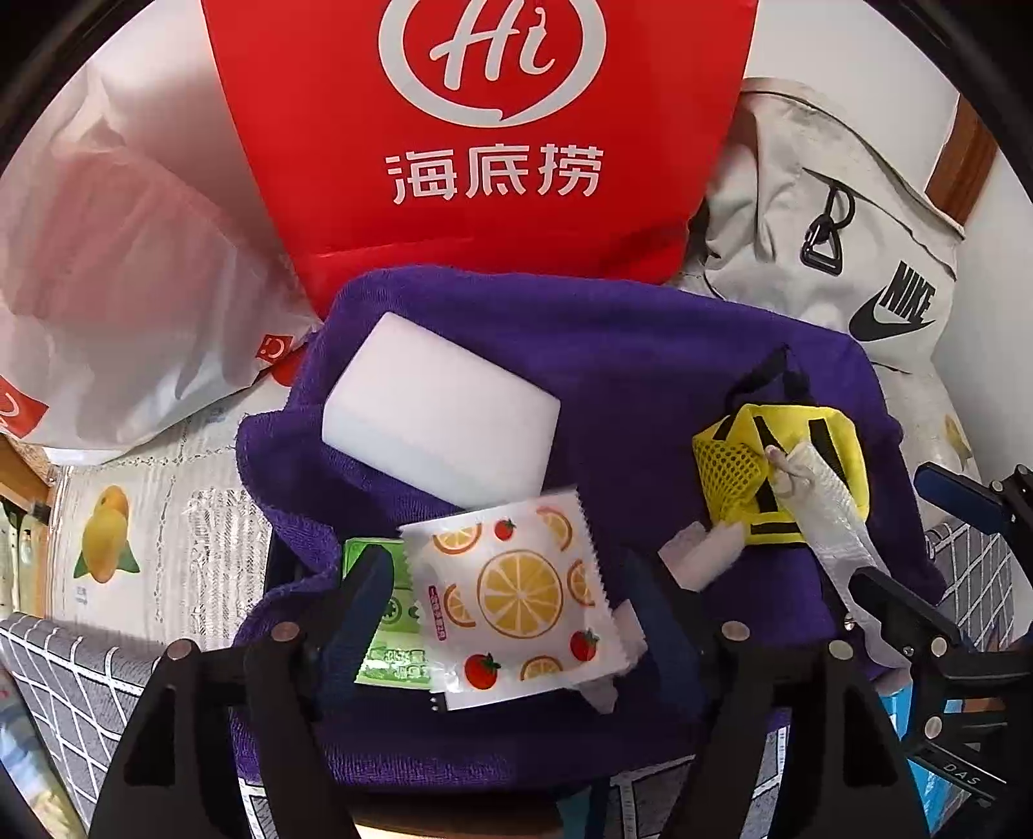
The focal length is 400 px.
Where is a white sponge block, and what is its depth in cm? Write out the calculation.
Location: (439, 420)
Edge pixels: (344, 371), (545, 471)
Apparent size = √((545 − 344)² + (471 − 371)²) = 225 px
Physical size ≈ 8.1 cm
Distance from the camera = focal length × physical size / apparent size = 400 × 8.1 / 225 = 14.4 cm
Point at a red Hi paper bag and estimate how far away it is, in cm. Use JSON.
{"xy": [485, 130], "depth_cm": 12.6}
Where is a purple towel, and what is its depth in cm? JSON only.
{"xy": [646, 388], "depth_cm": 19.9}
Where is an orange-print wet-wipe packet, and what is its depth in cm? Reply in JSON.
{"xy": [517, 594], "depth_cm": 12.1}
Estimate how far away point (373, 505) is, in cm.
15.5
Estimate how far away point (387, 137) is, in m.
0.124
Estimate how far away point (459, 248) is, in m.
0.185
